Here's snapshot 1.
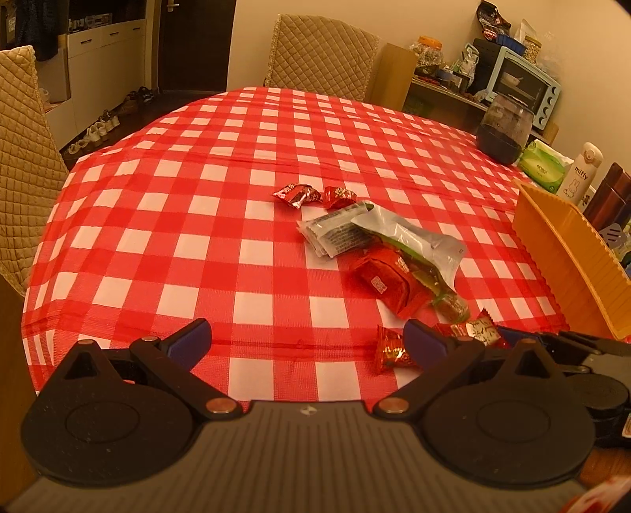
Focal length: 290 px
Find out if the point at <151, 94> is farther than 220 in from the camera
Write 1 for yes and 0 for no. 0
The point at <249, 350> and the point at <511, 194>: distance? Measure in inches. 21.1 in
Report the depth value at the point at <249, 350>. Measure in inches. 7.2 in
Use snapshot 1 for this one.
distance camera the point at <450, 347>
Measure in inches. 3.7 in
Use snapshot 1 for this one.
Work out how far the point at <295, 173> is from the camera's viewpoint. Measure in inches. 13.4 in
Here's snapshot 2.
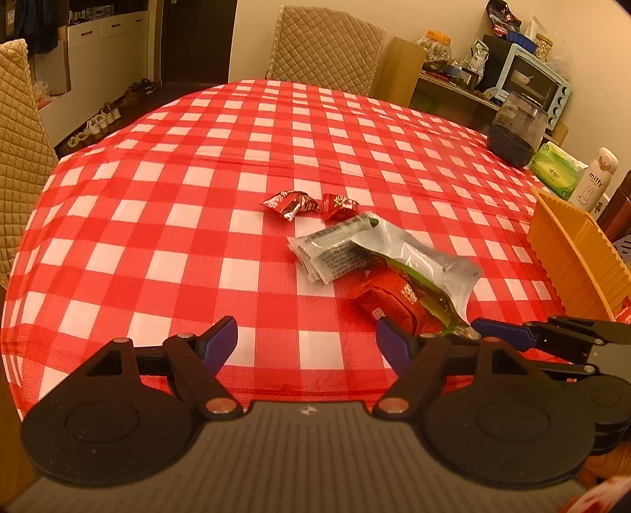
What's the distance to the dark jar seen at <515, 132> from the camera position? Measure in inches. 19.3 in
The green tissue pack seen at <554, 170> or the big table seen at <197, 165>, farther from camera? The green tissue pack
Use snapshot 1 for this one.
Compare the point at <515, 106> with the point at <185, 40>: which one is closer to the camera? The point at <515, 106>
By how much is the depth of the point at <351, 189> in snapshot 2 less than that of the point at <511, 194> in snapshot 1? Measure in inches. 5.9 in
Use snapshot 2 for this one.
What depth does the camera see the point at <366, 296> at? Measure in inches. 7.6 in
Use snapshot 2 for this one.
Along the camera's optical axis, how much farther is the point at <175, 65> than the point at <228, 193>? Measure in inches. 83.7 in
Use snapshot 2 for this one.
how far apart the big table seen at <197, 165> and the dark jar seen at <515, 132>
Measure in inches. 24.7 in
